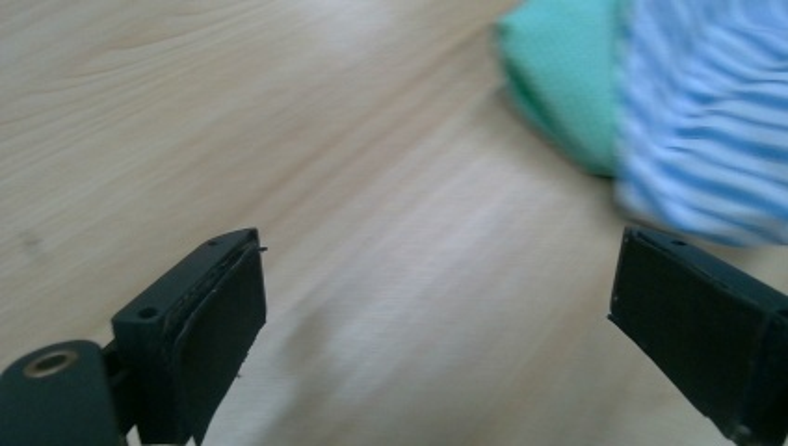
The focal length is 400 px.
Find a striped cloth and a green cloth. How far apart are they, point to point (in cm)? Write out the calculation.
Striped cloth: at (701, 136), depth ≈ 15.0 cm
Green cloth: at (556, 36), depth ≈ 15.6 cm
Gap in the image plane ≈ 6.6 cm
Depth gap = 15.6 - 15.0 = 0.6 cm
Distance = √(gap in the image plane² + depth gap²) = √(6.6² + 0.6²) = 6.6 cm
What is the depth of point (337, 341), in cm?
12.3
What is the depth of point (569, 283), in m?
0.131
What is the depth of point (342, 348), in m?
0.122
